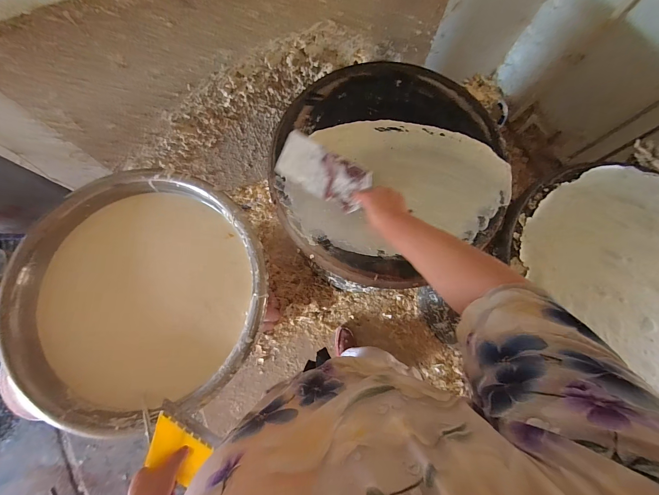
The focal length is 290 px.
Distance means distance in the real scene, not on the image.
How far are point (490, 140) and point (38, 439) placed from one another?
2.028m

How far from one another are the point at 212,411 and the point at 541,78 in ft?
6.807

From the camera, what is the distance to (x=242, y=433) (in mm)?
301

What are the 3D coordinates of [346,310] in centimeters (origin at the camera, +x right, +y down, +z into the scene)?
(7.9, 28.7, 131.4)

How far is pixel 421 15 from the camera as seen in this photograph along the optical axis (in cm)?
88.9

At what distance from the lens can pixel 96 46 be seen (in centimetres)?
59.5

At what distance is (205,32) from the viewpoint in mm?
682

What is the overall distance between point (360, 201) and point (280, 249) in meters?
0.809

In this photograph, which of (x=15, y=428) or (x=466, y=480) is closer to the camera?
(x=466, y=480)

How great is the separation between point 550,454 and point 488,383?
3.63 inches

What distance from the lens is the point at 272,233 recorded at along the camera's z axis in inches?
55.04

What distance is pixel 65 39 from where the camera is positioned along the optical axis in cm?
56.3

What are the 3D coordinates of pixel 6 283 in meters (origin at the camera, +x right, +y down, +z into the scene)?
(-0.727, 0.080, 0.644)

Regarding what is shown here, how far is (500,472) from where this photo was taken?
16.6 centimetres

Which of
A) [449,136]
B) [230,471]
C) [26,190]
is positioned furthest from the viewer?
[26,190]

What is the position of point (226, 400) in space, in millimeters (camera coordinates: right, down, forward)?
(-450, 664, 1247)

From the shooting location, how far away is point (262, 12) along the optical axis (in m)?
0.694

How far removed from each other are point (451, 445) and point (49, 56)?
2.973 ft

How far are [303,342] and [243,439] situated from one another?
1.041 m

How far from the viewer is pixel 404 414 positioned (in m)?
0.239

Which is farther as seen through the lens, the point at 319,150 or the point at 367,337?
the point at 367,337

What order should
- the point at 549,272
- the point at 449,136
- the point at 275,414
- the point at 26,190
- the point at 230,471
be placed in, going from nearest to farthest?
the point at 230,471 → the point at 275,414 → the point at 549,272 → the point at 449,136 → the point at 26,190
